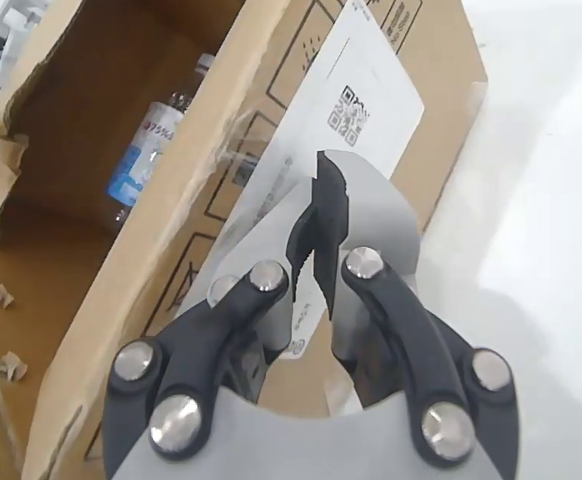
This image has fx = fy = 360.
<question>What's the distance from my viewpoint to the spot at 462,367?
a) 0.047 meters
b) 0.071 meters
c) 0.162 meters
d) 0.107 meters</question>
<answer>b) 0.071 meters</answer>
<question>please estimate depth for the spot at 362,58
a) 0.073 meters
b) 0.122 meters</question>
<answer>b) 0.122 meters</answer>
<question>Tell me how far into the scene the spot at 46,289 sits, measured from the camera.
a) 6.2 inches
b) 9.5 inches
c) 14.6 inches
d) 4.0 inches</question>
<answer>b) 9.5 inches</answer>
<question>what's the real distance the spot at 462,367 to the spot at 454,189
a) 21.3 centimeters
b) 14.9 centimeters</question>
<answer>b) 14.9 centimeters</answer>
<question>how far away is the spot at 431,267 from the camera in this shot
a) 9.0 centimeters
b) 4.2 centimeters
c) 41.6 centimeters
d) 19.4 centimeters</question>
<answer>d) 19.4 centimeters</answer>
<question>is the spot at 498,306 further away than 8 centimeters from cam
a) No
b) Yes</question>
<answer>b) Yes</answer>
